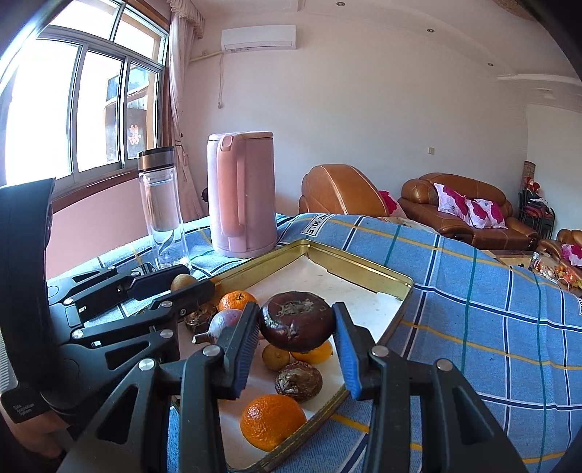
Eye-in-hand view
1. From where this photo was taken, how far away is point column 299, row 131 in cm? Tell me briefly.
Maybe 211 centimeters.
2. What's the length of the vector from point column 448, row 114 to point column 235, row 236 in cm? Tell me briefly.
Looks like 309 centimeters.
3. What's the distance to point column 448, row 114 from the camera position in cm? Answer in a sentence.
I'd estimate 191 centimeters.
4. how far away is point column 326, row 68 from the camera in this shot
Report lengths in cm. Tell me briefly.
177 centimeters, roughly.
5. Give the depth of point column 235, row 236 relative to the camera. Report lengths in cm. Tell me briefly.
Close to 34 centimeters.
